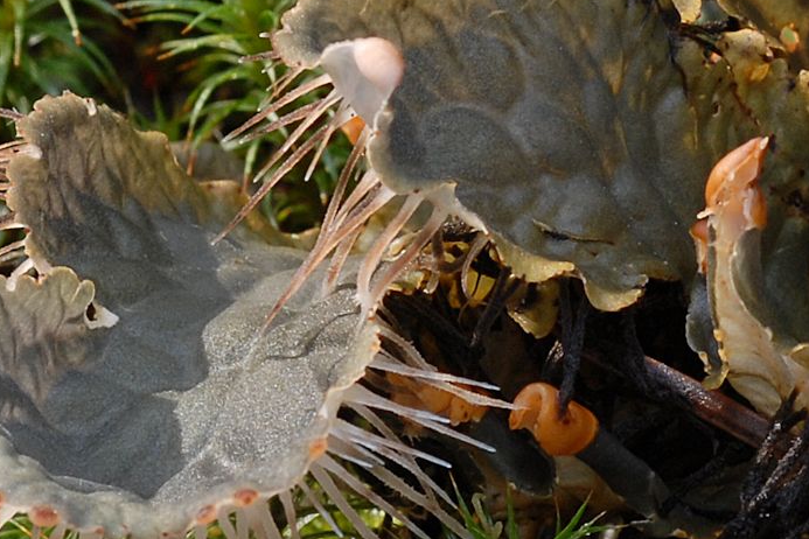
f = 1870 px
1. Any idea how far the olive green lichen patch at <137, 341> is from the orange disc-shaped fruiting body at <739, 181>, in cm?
3.9
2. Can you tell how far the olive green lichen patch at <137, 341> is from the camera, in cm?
12.1
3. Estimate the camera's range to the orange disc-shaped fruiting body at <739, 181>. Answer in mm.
112
